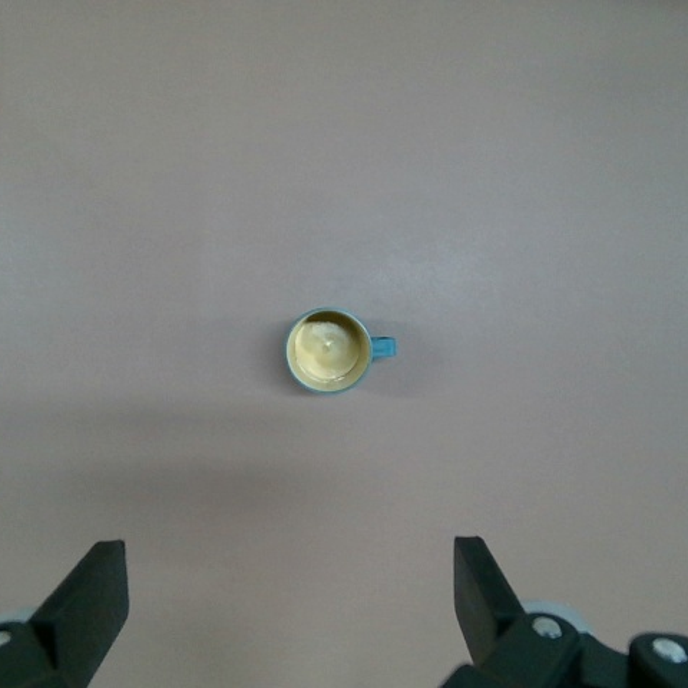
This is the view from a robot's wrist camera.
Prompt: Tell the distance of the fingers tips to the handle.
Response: 44.3 cm

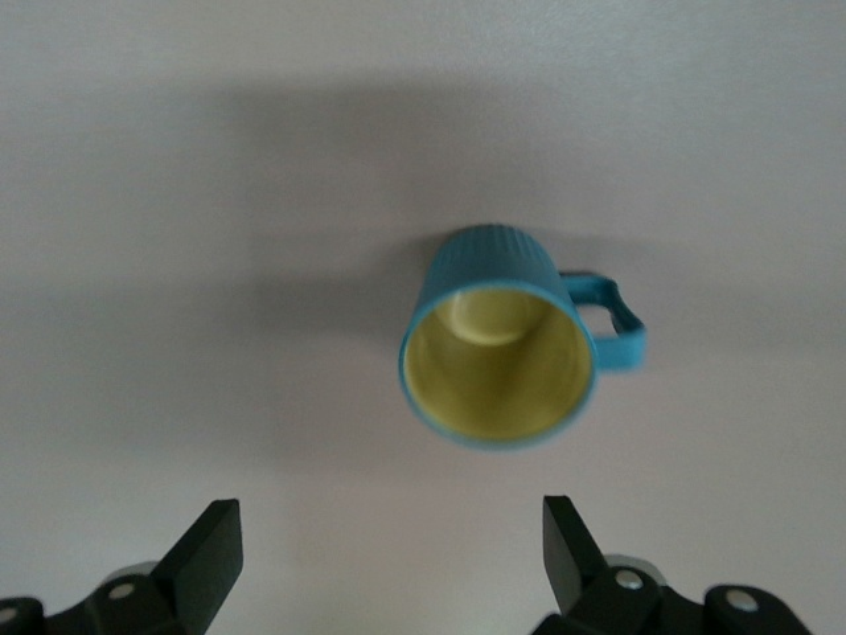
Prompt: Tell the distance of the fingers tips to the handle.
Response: 14.6 cm

